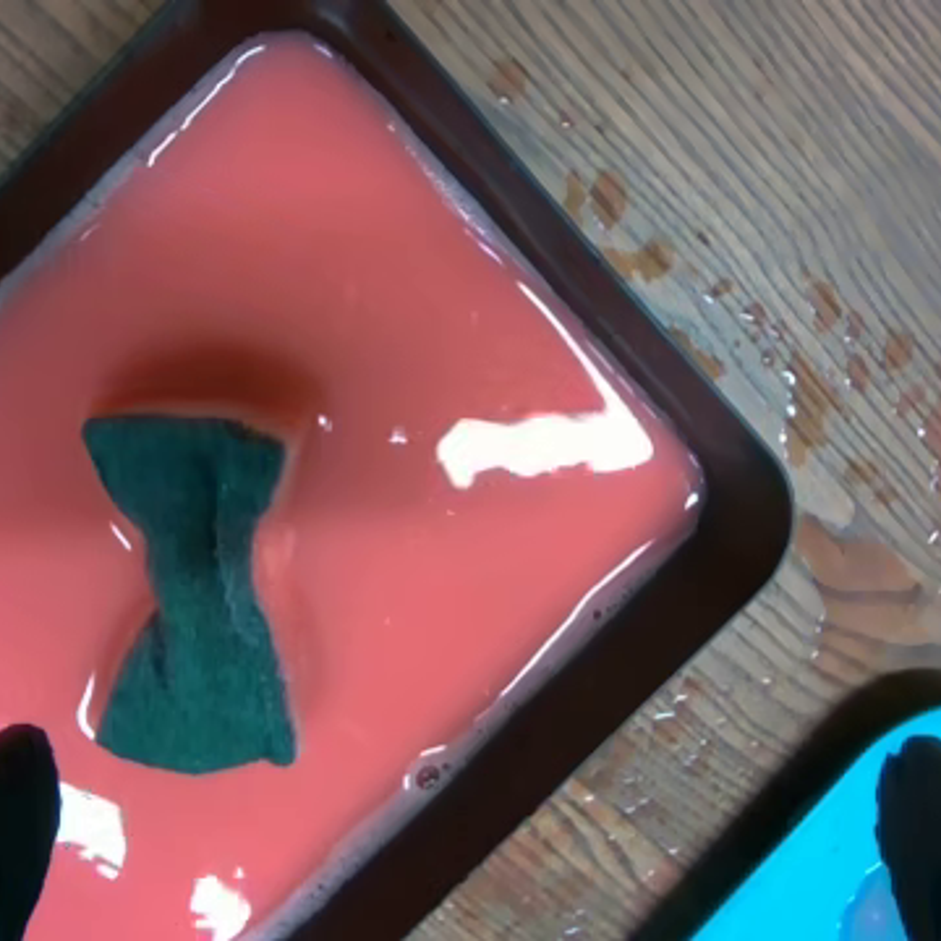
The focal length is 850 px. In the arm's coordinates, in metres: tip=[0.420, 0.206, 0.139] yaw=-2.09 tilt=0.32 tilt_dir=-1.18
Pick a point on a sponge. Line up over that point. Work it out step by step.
Sponge: pixel (186, 469)
Where the gripper would land: (364, 498)
Gap right in the picture ≈ -0.042 m
Gap up in the picture ≈ 0.014 m
Picture right, in the arm's axes = (cos(yaw), sin(yaw)) = (cos(-2.09), sin(-2.09)) = (-0.496, -0.868)
Picture up, in the arm's axes = (-sin(yaw), cos(yaw)) = (0.868, -0.496)
Move = gap right × picture right + gap up × picture up = -0.042 × (-0.496, -0.868) + 0.014 × (0.868, -0.496) = (0.033, 0.030) m
New position = tip + move = (0.420, 0.206) + (0.033, 0.030) = (0.453, 0.236) m
Length of the move = √(0.033² + 0.030²) = 0.045 m
Lined up to begin with (within 0.02 m)? 0.045 ≥ 0.02, so no
